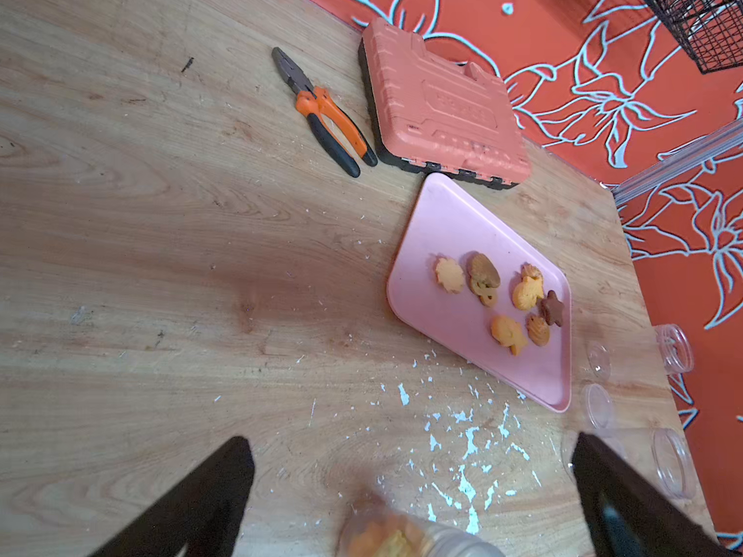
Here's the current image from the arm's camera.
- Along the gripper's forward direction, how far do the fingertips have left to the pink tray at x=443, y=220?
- 372 mm or so.
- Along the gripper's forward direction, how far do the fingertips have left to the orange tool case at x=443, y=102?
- 439 mm or so.
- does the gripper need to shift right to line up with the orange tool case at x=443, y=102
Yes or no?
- yes
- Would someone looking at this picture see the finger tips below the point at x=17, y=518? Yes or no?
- No.
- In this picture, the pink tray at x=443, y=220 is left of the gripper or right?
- The answer is right.
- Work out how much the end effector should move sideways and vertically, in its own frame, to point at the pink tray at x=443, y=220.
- You'd move 47 mm to the right and 65 mm down.
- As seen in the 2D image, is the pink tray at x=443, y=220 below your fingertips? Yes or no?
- No.
